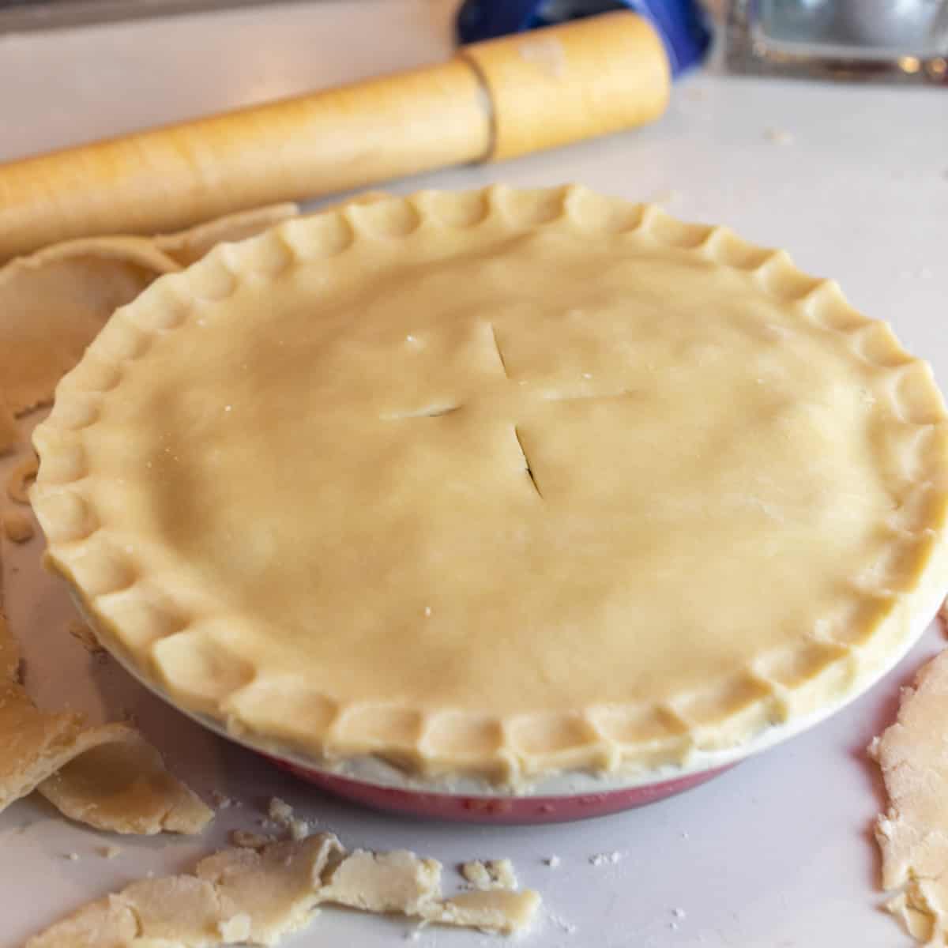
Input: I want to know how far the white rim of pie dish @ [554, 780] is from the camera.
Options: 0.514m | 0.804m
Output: 0.514m
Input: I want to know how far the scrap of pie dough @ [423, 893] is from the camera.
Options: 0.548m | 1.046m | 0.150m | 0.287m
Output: 0.548m
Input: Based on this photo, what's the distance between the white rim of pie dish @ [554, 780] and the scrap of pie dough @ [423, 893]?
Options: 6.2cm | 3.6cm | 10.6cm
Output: 6.2cm
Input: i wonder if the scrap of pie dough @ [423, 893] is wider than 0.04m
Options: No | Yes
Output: No
